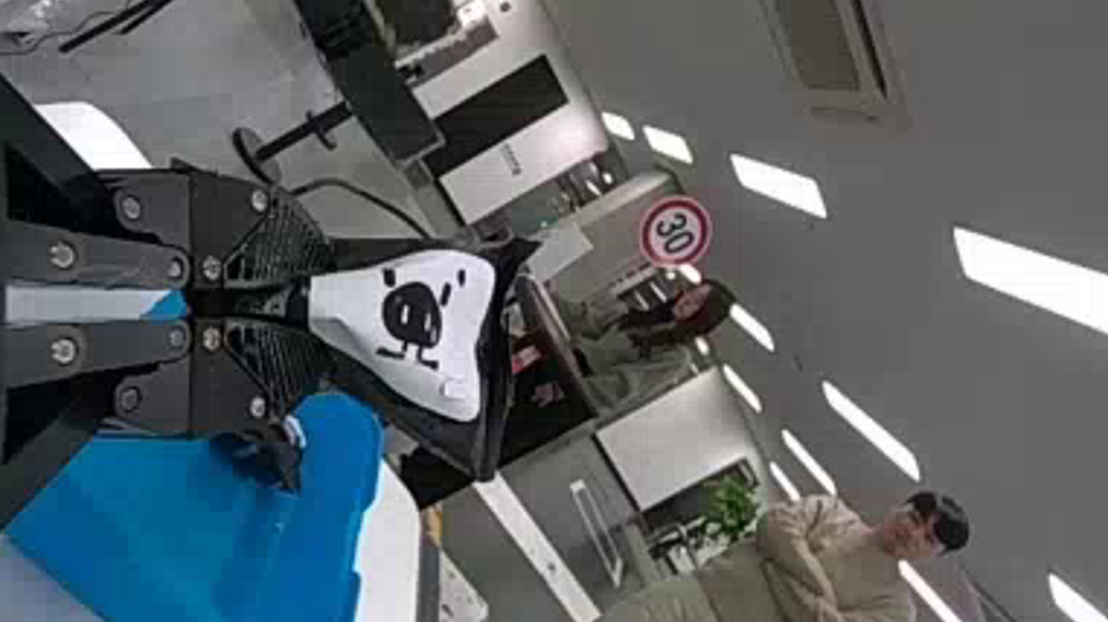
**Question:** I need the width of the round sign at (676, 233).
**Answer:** 43.0 centimetres.

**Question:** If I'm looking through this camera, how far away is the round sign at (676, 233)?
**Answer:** 395.2 centimetres.

